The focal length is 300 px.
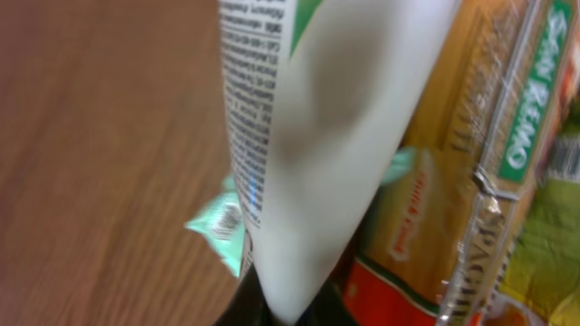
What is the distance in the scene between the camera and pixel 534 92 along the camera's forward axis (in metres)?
0.111

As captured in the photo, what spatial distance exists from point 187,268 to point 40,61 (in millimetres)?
187

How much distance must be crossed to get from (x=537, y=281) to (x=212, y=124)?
19.2 cm

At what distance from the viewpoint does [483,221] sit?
0.388 ft

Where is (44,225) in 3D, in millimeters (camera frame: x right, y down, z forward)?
(-191, 48, 226)

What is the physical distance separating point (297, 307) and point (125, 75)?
0.201 m

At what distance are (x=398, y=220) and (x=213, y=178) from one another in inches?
4.64

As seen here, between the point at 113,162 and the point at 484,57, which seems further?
the point at 113,162

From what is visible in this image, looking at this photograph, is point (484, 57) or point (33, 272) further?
point (33, 272)

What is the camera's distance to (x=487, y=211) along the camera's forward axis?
0.386 ft

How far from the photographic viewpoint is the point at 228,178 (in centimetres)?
19.5

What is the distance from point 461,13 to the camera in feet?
0.390

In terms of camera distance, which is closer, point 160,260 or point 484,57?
point 484,57

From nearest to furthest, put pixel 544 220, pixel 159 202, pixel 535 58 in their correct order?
pixel 535 58, pixel 544 220, pixel 159 202

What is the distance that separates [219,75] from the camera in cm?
19.1

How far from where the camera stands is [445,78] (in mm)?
123

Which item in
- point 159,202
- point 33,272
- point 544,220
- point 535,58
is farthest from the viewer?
point 33,272

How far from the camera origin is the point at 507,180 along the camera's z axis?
0.115 m

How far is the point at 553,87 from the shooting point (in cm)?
11.3

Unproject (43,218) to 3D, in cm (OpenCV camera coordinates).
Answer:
(-19.1, 4.3, 22.5)

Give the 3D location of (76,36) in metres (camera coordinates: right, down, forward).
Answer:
(-0.152, -0.090, 0.207)

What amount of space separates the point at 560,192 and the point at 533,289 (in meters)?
0.047
